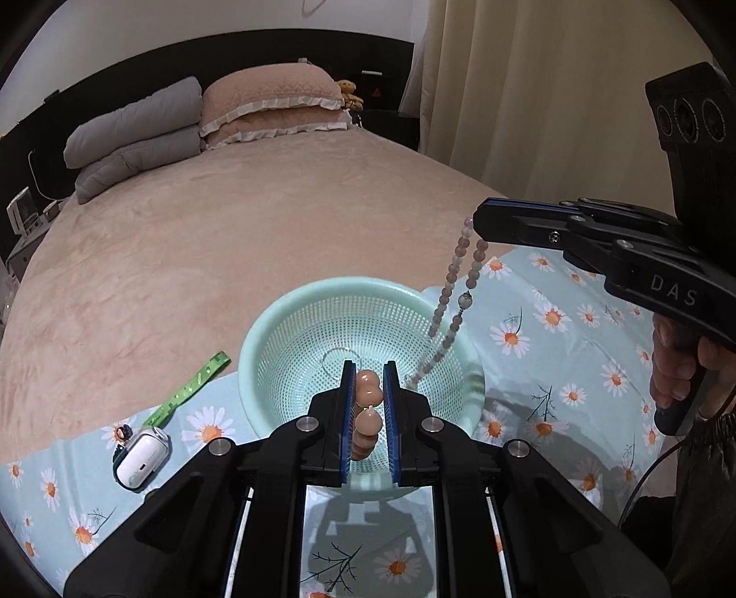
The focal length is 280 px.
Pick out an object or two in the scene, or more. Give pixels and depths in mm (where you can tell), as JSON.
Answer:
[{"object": "mint green mesh basket", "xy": [295, 317]}, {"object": "green ribbon", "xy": [192, 385], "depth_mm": 256}, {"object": "thin clear ring", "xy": [334, 360]}, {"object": "white case", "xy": [139, 460]}, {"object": "folded grey quilt", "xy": [135, 134]}]

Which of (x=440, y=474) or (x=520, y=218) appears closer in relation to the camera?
(x=440, y=474)

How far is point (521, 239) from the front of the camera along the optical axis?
0.359ft

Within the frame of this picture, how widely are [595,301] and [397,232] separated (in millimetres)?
418

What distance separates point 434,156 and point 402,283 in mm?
1383

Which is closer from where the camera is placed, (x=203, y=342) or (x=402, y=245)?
(x=203, y=342)

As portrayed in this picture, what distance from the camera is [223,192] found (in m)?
0.605

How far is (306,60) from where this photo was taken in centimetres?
112.3

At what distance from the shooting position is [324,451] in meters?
0.069

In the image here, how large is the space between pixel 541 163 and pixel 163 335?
141.0cm

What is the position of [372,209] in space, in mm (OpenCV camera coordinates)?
(10, -185, 571)

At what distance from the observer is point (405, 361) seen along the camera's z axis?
0.322 m

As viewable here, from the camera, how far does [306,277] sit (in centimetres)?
40.6

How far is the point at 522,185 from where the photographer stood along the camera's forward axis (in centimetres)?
113.1

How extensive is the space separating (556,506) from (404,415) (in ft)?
0.182

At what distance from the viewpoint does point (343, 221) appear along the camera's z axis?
52.6 centimetres

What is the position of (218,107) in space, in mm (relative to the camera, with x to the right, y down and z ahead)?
(-622, -799, 863)

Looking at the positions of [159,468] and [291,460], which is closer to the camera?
[291,460]
